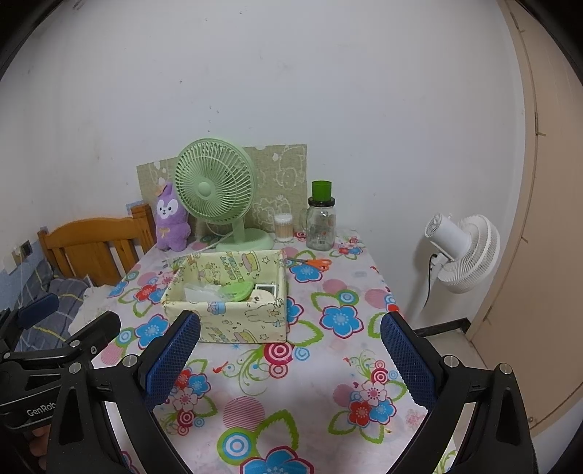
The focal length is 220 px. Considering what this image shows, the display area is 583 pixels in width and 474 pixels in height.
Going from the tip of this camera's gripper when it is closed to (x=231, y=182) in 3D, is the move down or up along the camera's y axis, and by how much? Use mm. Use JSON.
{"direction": "up", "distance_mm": 180}

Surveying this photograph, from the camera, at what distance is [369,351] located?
32.5cm

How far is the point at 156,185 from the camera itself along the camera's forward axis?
665mm

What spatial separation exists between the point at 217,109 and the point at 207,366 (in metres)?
0.67

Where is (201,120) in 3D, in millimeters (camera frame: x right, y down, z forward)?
(-275, -403, 574)

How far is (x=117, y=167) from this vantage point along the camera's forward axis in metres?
0.61

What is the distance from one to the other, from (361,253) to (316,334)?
1.014 ft

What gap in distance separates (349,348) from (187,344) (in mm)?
307

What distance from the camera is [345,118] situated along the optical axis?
584 millimetres

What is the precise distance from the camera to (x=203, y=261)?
437 millimetres

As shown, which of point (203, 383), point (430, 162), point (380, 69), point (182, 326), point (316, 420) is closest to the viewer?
point (182, 326)

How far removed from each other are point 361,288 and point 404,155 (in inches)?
19.16

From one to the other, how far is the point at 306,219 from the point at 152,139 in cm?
58.8

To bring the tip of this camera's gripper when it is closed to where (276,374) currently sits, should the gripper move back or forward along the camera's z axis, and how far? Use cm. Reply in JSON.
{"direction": "forward", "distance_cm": 17.2}

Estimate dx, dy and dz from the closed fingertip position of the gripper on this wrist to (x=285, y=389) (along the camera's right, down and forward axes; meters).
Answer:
(-0.007, 0.164, 0.147)

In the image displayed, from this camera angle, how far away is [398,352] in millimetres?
89

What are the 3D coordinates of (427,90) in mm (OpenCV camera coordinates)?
(469, -539, 508)

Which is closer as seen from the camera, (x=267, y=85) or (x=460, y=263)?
(x=267, y=85)

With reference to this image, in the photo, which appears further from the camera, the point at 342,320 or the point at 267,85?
the point at 267,85

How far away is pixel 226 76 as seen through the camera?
50.8 centimetres

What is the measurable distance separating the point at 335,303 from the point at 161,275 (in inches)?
17.89

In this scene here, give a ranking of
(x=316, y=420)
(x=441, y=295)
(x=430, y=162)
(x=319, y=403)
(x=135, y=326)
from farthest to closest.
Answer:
(x=441, y=295) > (x=430, y=162) > (x=135, y=326) > (x=319, y=403) > (x=316, y=420)

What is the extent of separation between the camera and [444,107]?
53.0 cm

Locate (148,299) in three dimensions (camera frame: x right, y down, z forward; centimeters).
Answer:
(-33.8, 11.9, 45.3)

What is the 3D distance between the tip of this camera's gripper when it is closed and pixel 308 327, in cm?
27.7

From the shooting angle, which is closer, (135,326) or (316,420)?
(316,420)

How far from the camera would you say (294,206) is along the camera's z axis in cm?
72.2
